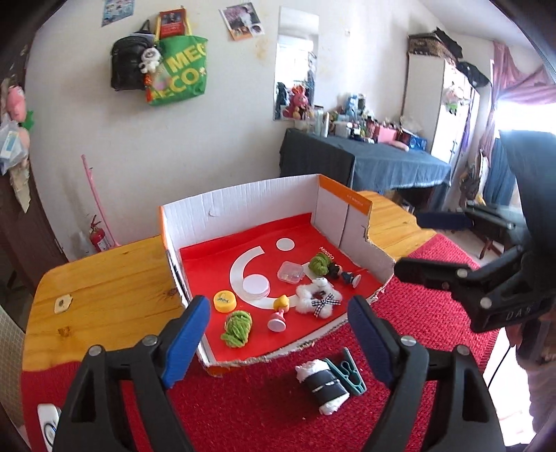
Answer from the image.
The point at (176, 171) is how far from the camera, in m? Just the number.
1.182
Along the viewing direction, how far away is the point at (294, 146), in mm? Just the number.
1238
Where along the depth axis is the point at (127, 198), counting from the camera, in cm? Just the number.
111.2
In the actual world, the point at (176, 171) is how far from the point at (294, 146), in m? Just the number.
0.755
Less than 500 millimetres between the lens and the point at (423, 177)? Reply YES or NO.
NO
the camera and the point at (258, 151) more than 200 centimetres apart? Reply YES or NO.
NO
